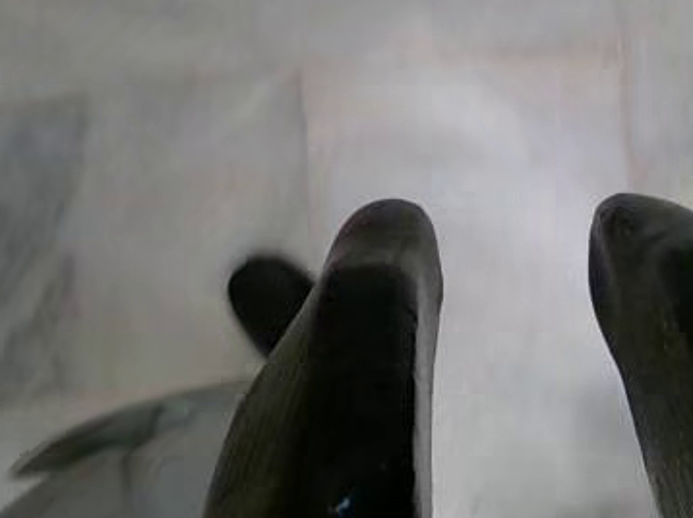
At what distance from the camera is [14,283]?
0.70 metres

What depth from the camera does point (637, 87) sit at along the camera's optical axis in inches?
25.93

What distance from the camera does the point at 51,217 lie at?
0.69m

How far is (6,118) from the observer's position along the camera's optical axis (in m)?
0.70

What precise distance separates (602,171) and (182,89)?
0.37 m

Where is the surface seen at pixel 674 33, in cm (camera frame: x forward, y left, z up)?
(65.6, -29.4, 20.1)

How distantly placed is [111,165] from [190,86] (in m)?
0.10

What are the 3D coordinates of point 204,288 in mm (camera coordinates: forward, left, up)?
(688, 120, -24)

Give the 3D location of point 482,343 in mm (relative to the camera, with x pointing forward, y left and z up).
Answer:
(672, -118, -72)

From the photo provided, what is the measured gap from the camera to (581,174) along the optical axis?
0.66 m

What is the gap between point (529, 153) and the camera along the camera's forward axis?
666 millimetres

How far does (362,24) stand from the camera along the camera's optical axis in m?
0.67

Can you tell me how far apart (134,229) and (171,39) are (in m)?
0.17

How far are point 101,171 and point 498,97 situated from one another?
35.0cm

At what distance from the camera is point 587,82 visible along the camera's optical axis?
662 mm

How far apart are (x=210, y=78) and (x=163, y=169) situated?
8.8 cm

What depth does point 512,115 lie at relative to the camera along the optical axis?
0.67 meters

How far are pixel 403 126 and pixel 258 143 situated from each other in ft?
0.42
